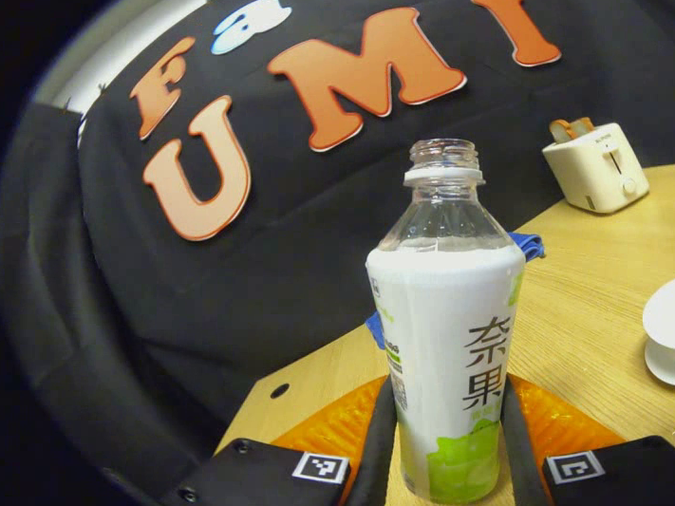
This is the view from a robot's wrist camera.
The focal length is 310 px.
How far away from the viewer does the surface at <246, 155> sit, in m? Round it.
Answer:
About 0.59 meters
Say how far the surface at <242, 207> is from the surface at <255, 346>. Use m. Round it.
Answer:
About 0.35 meters
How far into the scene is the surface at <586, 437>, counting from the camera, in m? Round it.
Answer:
About 0.06 meters
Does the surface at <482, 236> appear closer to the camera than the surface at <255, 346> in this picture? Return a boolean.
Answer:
True
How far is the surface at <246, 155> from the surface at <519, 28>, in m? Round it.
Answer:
About 0.75 meters
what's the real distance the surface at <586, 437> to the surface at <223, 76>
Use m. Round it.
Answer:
About 0.83 meters
